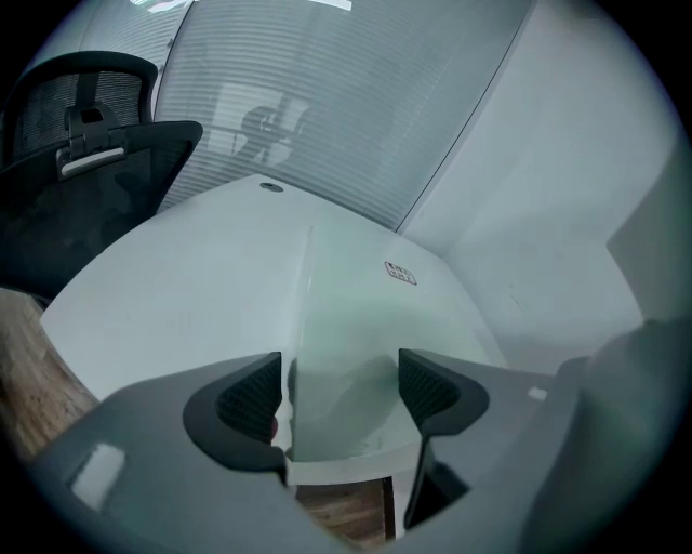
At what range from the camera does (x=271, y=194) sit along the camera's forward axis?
0.361 meters

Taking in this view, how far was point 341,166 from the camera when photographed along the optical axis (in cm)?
45.2

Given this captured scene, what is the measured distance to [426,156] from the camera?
0.429 meters

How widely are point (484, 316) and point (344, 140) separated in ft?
2.354

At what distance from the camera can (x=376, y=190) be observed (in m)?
0.507

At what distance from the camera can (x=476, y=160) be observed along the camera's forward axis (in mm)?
410

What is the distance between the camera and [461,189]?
18.94 inches

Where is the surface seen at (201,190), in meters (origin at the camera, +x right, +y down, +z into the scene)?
(-0.529, -0.306, 0.447)

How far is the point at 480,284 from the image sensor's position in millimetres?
486

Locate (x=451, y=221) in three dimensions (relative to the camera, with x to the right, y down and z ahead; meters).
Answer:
(0.417, -0.206, 0.555)

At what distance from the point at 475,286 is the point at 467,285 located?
0.032m

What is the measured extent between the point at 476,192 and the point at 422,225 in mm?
254

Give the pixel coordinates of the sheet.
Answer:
(356,315)

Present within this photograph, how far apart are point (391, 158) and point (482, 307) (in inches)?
22.81

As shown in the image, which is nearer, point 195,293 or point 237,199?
point 195,293

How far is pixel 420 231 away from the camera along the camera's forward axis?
1.921 feet

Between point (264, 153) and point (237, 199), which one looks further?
point (264, 153)

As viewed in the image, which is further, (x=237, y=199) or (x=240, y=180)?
(x=240, y=180)
